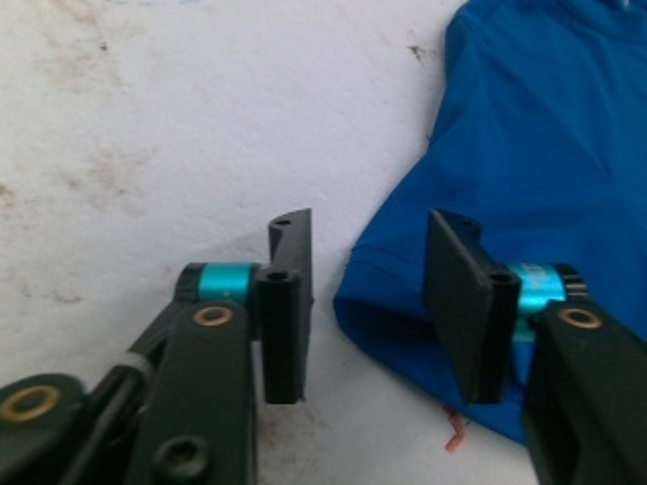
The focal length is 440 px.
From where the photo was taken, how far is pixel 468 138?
0.155 meters

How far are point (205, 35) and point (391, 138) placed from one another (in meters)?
0.070

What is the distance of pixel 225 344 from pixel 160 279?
0.164 feet

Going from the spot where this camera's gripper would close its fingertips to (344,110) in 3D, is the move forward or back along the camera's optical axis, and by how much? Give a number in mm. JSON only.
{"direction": "forward", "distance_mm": 39}

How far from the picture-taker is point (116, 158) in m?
0.116

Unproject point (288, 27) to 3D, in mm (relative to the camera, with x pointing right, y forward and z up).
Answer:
(-13, 159, 78)

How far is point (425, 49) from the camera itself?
0.591 feet

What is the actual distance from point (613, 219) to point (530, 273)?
10.6 centimetres

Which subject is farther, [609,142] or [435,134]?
[609,142]

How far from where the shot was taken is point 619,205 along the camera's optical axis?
165 mm

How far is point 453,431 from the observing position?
0.113 m

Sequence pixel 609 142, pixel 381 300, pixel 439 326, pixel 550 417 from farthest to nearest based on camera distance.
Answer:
pixel 609 142, pixel 381 300, pixel 439 326, pixel 550 417

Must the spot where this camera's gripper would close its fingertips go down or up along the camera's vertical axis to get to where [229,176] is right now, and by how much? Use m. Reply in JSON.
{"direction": "up", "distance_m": 0.020}

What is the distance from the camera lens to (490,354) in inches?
3.06

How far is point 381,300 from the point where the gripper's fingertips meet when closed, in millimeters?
17

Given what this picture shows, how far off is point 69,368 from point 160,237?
0.116 ft

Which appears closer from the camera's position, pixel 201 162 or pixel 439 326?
pixel 439 326

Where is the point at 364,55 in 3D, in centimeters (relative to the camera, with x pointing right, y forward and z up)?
(1.6, 16.6, 7.1)

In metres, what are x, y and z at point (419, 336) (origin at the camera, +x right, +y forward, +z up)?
(0.024, 0.111, -0.024)

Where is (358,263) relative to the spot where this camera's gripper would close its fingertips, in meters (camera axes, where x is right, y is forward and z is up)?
(-0.002, 0.013, -0.004)

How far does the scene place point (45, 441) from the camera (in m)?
0.049

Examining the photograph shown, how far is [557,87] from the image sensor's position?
19.0 cm

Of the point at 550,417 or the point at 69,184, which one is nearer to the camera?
the point at 550,417

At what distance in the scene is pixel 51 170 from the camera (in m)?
0.109

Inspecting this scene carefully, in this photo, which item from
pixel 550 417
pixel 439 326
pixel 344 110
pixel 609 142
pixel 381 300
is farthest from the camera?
pixel 609 142

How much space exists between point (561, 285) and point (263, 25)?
131mm

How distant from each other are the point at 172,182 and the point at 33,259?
37 millimetres
